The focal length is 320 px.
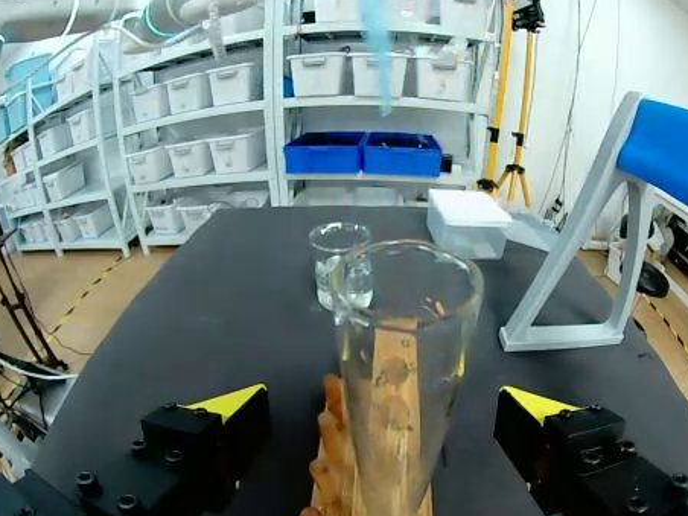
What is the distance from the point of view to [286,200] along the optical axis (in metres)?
1.86

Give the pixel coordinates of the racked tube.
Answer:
(402, 356)

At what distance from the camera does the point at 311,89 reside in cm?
150.4

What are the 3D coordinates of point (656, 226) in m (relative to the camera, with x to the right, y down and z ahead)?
(2.489, -0.320, 1.657)

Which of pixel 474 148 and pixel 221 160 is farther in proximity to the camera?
pixel 474 148

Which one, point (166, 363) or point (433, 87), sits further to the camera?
point (433, 87)

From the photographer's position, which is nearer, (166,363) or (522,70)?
(166,363)

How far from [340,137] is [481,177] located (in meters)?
0.97

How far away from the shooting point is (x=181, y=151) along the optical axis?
176.4 cm

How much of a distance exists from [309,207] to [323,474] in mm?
530

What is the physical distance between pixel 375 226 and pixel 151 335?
39.7 centimetres

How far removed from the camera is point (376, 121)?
2073 mm

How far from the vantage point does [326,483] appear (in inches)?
6.89

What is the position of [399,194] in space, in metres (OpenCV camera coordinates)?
(0.352, -0.416, 2.029)

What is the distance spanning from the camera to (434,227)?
491mm

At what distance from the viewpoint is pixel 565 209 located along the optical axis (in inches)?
84.95

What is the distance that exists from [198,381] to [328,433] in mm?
143

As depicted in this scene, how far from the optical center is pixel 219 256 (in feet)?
1.59
